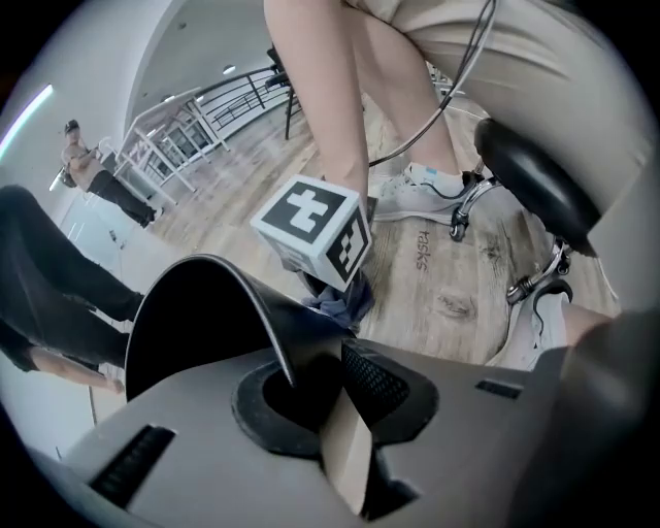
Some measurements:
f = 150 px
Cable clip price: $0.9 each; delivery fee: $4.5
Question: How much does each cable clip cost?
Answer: $0.9 each

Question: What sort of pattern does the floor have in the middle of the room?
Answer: It has a wood-grain pattern with knots.

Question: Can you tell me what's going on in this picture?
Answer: A fisheye view from a gripper shows a marked cube and dark blue cloth near a seated person's legs on a wood-look floor, with other people around the room.

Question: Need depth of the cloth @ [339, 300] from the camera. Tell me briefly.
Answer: It's roughly 220 mm from the lens.

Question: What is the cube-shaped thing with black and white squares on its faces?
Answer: It is a cube with fiducial-style markers on its sides.

